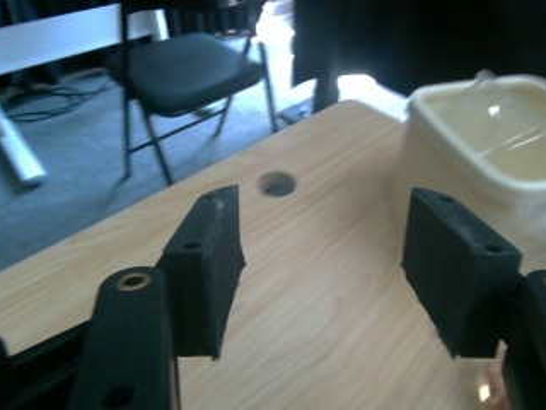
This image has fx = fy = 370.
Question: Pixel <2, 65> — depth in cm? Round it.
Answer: 147 centimetres

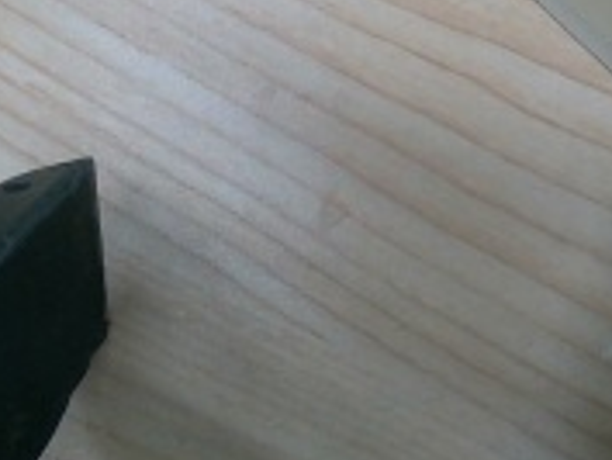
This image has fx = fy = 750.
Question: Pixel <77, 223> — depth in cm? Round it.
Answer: 8 centimetres

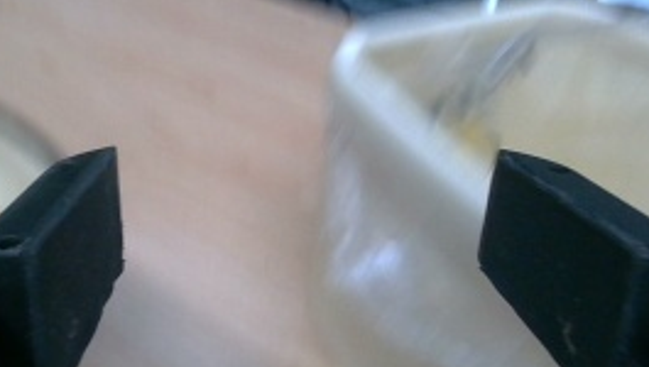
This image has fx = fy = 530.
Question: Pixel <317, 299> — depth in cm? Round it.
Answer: 28 centimetres

